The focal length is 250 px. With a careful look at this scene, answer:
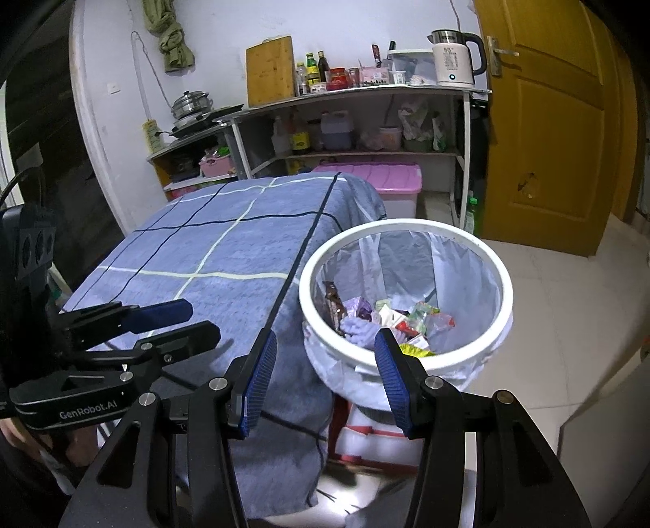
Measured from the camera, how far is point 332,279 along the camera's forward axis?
0.344 metres

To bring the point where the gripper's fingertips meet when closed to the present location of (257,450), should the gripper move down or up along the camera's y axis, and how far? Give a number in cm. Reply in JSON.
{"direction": "down", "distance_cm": 12.2}

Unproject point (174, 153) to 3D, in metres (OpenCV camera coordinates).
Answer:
(-0.972, -0.783, 1.290)

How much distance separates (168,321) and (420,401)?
17.7 cm

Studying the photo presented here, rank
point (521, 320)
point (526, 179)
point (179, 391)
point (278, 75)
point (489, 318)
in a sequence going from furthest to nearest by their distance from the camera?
point (278, 75)
point (526, 179)
point (521, 320)
point (489, 318)
point (179, 391)

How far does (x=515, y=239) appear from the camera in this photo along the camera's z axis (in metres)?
0.960

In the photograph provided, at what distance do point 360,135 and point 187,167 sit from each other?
104.2 cm

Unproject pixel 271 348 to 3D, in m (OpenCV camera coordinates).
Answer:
(-0.024, 0.035, 0.110)

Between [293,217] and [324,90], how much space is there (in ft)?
3.324

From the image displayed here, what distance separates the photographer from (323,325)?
22.7 centimetres

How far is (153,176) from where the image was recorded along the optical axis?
1.256 meters

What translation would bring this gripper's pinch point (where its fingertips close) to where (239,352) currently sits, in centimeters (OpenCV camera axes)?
(-8.0, 3.8, 8.9)

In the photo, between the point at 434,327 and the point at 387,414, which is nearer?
the point at 434,327

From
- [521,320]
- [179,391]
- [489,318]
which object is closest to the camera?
[179,391]

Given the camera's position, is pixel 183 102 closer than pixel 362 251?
No

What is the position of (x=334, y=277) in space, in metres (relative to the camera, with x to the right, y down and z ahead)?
(0.015, 0.005, 0.347)

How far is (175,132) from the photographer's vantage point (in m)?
1.055

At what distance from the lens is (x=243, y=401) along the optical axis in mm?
70

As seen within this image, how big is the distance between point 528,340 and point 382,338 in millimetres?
875

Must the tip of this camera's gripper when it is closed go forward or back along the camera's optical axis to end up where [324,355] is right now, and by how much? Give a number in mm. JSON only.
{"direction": "forward", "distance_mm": 114}

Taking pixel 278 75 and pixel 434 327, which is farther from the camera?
pixel 278 75

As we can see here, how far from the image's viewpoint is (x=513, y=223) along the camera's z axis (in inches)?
36.44

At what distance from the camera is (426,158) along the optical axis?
1177mm

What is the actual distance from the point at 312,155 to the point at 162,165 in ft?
3.248

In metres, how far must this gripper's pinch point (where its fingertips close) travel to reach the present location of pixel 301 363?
0.149

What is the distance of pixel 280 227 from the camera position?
0.390 m

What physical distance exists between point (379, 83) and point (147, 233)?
3.811 ft
